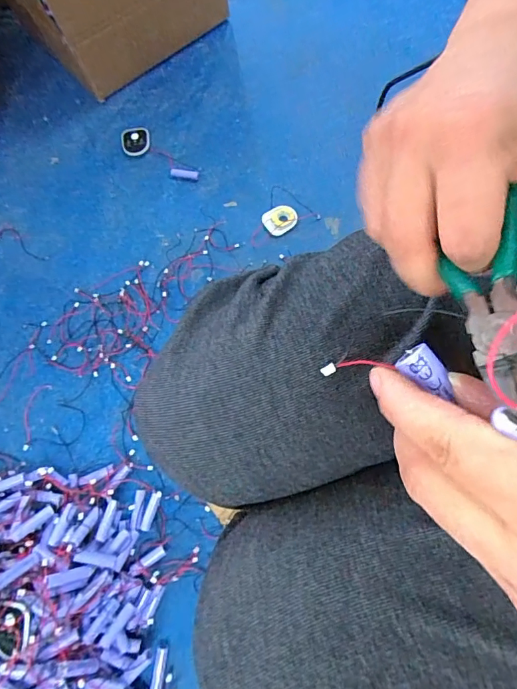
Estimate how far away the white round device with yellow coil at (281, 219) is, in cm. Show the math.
Opposite edges: (265, 229), (295, 210)
True span ≈ 6.3 cm
Span in the image = √((295 − 265)² + (229 − 210)²) = 36 px
Focal length ≈ 450 px
Distance from the camera = focal length × true span / span in the image = 450 × 6.3 / 36 = 78.8 cm
